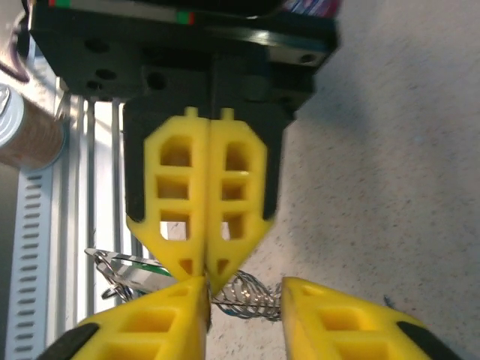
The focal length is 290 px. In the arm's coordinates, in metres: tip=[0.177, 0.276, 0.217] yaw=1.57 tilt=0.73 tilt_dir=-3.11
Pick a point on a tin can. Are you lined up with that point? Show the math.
Tin can: at (32, 135)
Going straight down, the gripper lands at: (249, 272)
Gap right in the image ≈ -0.214 m
Gap up in the image ≈ 0.133 m
Image right, in the arm's axes = (cos(yaw), sin(yaw)) = (cos(1.57), sin(1.57)) = (0.001, 1.000)
Image up, in the arm's axes = (-sin(yaw), cos(yaw)) = (-1.000, 0.001)
Move = gap right × image right + gap up × image up = -0.214 × (0.001, 1.000) + 0.133 × (-1.000, 0.001) = (-0.133, -0.214) m
Target = tip + move = (0.177, 0.276) + (-0.133, -0.214) = (0.044, 0.062) m
Distance to move = √((-0.133)² + (-0.214)²) = 0.252 m
Lined up (within 0.02 m)? 0.252 ≥ 0.02, so no
